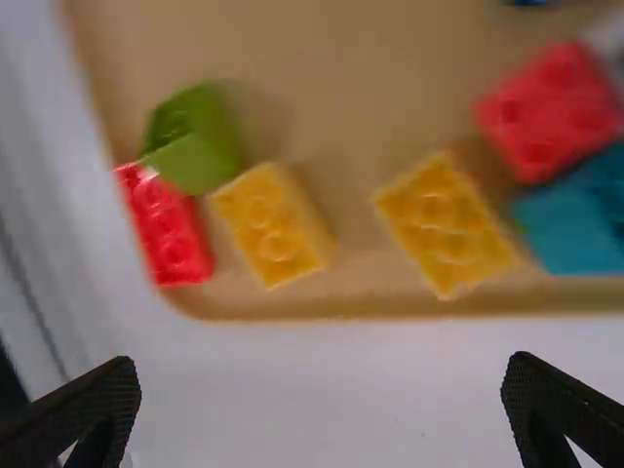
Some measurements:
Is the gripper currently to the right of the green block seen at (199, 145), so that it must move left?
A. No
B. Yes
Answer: B.
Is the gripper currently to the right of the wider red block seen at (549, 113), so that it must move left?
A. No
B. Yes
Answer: A.
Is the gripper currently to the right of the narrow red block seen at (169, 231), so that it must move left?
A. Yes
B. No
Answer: A.
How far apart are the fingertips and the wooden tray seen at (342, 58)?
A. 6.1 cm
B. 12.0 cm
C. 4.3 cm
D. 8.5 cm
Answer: B.
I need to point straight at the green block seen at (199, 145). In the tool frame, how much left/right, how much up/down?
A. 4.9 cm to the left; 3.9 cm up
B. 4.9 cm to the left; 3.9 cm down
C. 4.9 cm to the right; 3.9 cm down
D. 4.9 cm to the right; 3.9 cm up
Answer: A.
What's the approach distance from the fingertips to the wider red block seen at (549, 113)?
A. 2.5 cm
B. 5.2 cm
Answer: B.
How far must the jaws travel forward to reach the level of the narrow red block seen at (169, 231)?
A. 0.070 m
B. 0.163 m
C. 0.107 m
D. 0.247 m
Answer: C.
